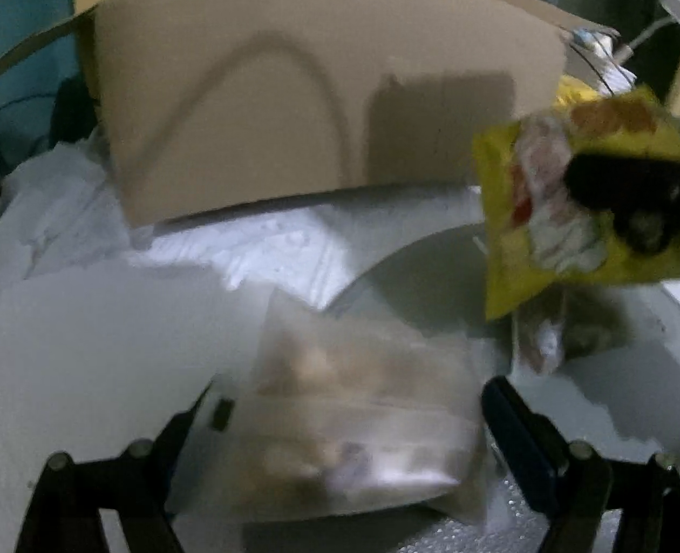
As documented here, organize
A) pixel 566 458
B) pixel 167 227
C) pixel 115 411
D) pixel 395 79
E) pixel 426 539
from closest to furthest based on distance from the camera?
pixel 566 458
pixel 426 539
pixel 115 411
pixel 395 79
pixel 167 227

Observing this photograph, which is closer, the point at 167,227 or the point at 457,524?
the point at 457,524

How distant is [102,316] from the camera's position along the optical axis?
12.5 cm

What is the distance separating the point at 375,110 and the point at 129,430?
0.555 feet

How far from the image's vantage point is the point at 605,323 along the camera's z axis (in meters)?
0.136

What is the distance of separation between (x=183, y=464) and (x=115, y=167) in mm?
117

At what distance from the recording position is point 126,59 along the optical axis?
0.281 feet

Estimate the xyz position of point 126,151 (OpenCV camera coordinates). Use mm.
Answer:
(-89, -53, 109)

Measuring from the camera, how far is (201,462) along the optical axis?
7.7 centimetres

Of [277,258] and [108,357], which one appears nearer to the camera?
[108,357]

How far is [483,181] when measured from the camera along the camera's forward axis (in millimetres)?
120

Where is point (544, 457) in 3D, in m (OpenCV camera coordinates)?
(0.048, 0.043, 0.059)

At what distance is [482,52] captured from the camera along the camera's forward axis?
13.1 cm

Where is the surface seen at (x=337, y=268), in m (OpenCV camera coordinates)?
(-0.001, -0.004, 0.154)

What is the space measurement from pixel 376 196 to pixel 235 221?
0.267 feet

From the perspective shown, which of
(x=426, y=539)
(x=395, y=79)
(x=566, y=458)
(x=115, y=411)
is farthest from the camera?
(x=395, y=79)

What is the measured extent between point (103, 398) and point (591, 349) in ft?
0.730

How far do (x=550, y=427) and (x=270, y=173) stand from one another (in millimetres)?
144

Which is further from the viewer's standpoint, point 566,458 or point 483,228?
point 483,228

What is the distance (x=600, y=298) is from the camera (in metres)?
0.145

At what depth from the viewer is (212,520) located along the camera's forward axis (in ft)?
0.264

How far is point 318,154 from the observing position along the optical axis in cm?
14.5

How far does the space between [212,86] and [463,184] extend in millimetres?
164
